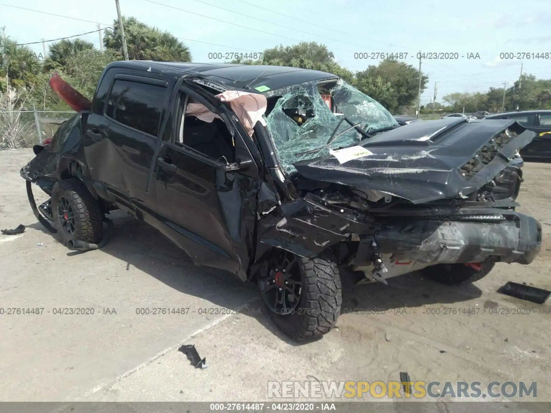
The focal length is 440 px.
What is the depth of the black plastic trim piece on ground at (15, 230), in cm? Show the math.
Endpoints: (2, 233), (25, 226)
Actual size ~ 33.3 cm
Apparent size = sqrt((25 - 2)**2 + (233 - 226)**2) = 24 px
Depth = focal length * actual size / apparent size = 440 * 33.3 / 24 = 610.5 cm
